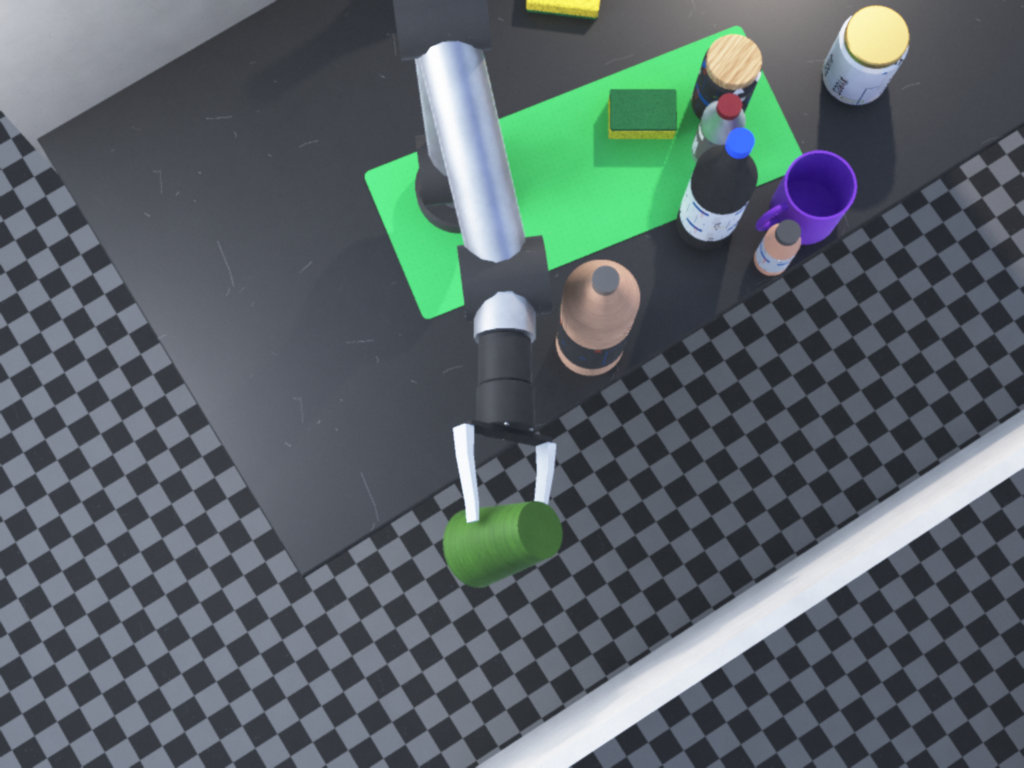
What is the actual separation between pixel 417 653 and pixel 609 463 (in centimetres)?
48.6

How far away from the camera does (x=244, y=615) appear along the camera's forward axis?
2.641 meters

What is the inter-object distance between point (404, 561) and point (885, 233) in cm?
108.8

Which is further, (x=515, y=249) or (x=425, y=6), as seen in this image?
(x=515, y=249)

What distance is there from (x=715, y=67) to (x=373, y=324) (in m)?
0.540

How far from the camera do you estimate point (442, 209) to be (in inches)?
74.89

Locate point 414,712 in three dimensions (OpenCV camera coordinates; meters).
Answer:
(-0.172, 0.580, 2.609)

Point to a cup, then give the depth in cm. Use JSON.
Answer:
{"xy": [500, 541], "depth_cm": 150.8}

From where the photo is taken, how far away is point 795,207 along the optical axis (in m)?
1.830

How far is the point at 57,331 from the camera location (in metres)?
2.740

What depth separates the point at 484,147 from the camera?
5.142ft

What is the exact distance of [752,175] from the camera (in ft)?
5.683

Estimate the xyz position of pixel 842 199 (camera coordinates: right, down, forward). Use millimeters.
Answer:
(425, -237, 1901)

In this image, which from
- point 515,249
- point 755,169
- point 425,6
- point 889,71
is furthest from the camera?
point 889,71

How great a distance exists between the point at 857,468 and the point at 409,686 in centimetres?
90.1

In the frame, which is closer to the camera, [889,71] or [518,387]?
[518,387]

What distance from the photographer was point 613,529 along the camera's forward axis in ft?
8.769

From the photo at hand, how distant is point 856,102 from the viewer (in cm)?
195.7
